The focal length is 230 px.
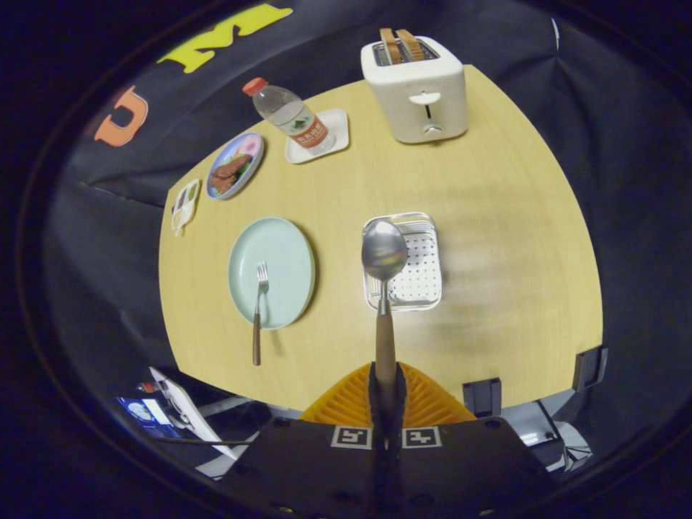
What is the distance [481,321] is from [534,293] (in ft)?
0.276

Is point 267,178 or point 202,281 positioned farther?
point 202,281

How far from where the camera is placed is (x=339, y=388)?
10.4cm

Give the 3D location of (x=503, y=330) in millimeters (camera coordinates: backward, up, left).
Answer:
(-230, -105, -194)

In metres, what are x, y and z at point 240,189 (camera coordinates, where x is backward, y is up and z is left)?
(-0.473, 0.180, 0.251)

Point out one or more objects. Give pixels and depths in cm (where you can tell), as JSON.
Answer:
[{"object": "wire cutlery holder", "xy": [420, 271]}, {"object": "spoon", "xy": [384, 288]}, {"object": "plate", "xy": [282, 251], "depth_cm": 37.9}, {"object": "table", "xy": [512, 237], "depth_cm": 24.3}]

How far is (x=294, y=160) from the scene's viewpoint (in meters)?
0.410

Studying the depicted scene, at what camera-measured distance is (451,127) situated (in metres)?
0.254

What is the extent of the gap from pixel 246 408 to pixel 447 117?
1.874 meters

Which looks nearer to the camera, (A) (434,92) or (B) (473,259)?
(A) (434,92)

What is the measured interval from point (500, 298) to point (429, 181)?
210 millimetres

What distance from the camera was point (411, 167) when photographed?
316 millimetres

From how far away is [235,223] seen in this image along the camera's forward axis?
45.8 centimetres

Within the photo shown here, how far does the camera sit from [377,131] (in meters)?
0.353

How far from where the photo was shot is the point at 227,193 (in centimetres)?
45.1

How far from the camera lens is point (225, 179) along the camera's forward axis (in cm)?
46.9

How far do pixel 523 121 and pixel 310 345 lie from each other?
0.583 meters

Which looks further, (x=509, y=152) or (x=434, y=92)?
(x=509, y=152)
